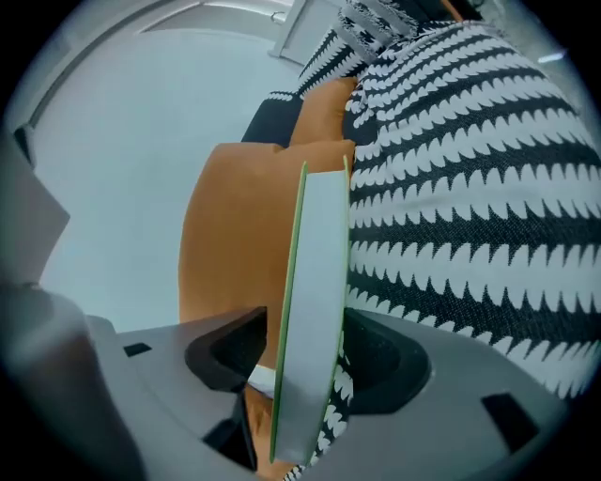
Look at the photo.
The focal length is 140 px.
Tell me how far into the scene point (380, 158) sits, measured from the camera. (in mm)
About 189 mm.
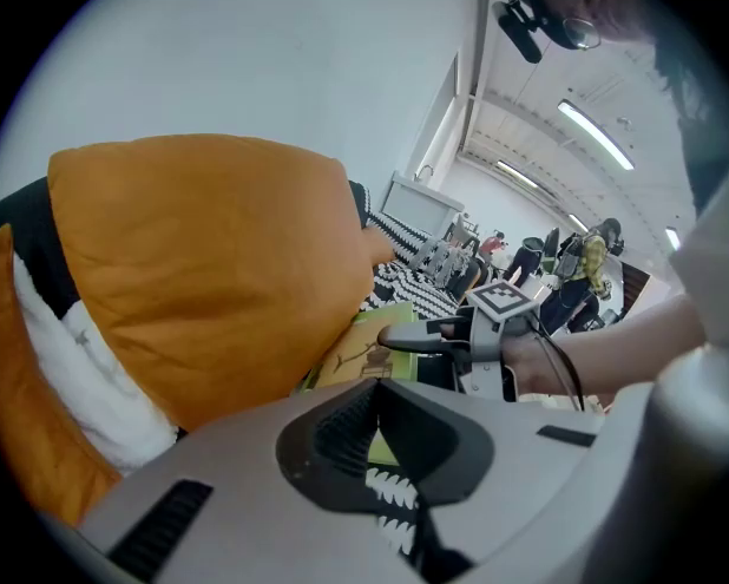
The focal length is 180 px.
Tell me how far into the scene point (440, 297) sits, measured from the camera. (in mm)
About 682 mm.
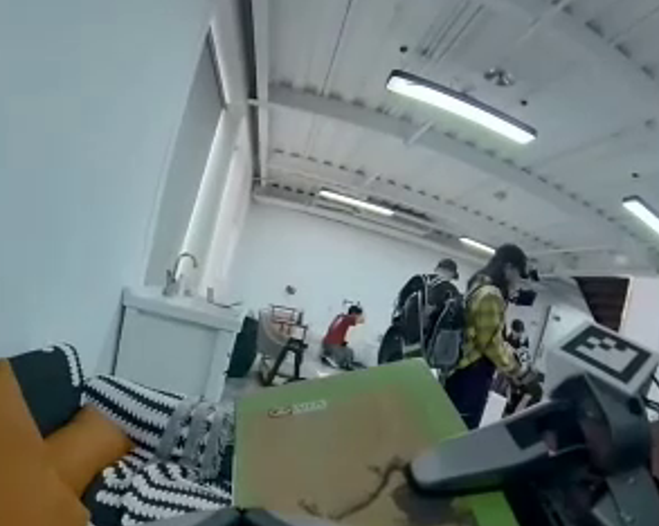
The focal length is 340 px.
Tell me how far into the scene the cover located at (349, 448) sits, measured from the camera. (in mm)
About 211 mm.
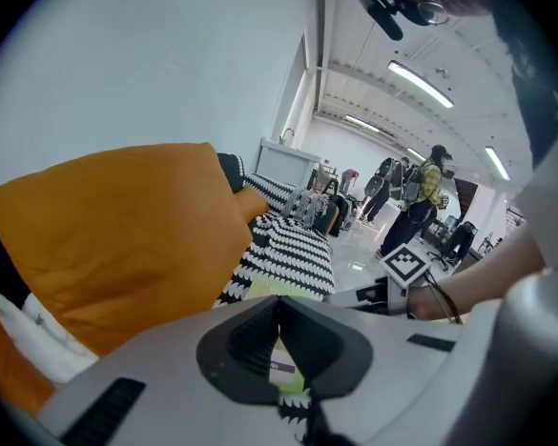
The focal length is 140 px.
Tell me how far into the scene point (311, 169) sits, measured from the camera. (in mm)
About 1144 mm.
